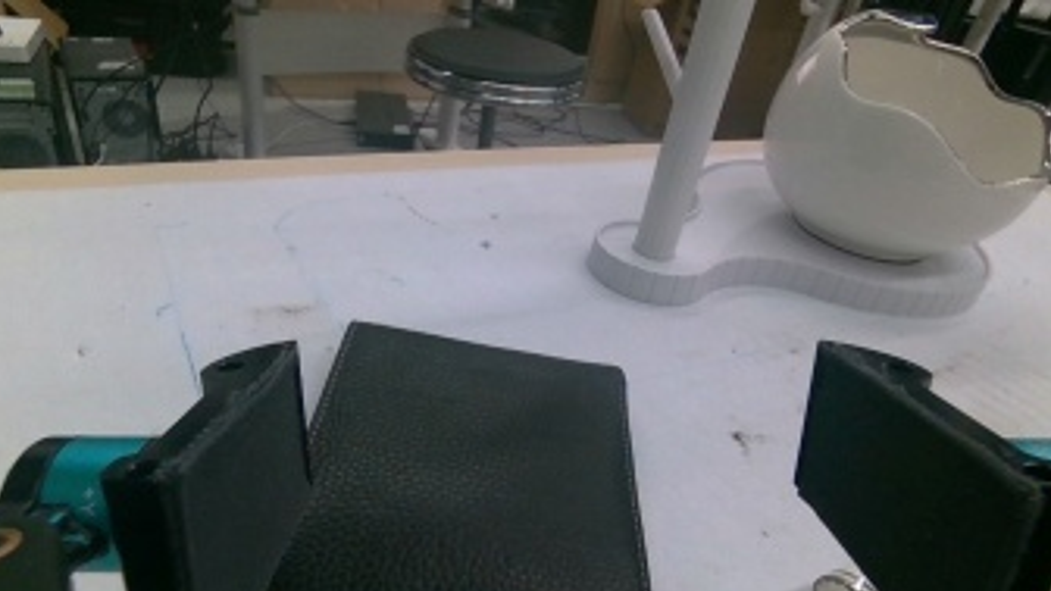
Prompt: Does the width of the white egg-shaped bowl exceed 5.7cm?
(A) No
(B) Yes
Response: (B) Yes

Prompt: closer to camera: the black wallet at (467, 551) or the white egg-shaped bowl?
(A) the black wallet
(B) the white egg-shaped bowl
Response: (A) the black wallet

